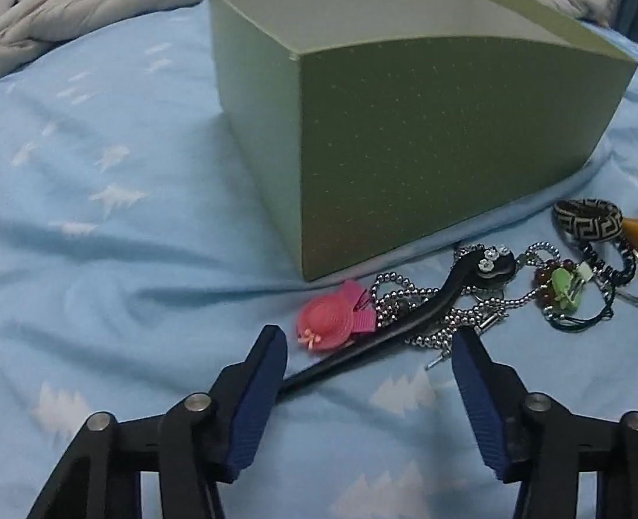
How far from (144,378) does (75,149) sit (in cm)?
21.0

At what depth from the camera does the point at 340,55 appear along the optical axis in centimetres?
8.6

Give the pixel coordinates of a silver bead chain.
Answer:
[424, 341]

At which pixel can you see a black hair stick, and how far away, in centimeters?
(377,337), 14.5 centimeters

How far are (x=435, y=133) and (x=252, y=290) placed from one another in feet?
0.339

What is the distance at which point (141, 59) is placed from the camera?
1.113 feet

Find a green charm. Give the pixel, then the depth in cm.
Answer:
[562,286], 15.1 cm

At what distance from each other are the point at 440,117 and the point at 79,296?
0.634 ft

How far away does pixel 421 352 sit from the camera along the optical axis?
14.6 cm

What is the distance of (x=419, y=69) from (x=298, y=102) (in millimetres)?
42

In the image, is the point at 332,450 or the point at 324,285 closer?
the point at 332,450

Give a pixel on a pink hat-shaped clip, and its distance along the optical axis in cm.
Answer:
(326, 315), 15.4 cm

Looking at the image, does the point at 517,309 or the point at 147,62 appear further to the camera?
the point at 147,62

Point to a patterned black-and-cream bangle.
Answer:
(588,218)

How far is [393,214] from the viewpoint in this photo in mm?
154

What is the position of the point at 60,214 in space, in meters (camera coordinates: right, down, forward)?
(-0.174, -0.026, 0.193)

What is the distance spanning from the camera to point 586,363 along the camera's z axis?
0.135 m

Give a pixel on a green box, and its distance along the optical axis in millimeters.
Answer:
(435, 122), 122 millimeters

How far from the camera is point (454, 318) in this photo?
0.153 m

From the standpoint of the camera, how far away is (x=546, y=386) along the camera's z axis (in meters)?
0.131

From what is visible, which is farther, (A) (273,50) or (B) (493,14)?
(B) (493,14)

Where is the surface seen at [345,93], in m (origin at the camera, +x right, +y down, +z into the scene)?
(0.007, -0.048, 0.096)

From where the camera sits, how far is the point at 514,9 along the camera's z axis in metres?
0.215
